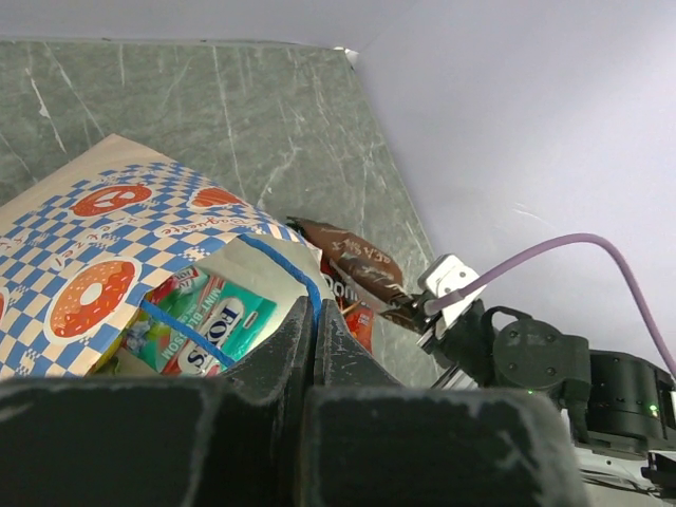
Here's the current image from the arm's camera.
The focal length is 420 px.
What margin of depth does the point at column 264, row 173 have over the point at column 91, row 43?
about 12.8 cm

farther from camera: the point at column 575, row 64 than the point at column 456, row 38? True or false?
false

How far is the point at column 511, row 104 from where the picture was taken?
about 74.4 cm

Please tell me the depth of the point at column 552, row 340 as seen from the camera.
about 32.5 cm

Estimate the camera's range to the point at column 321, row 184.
about 74.2 cm

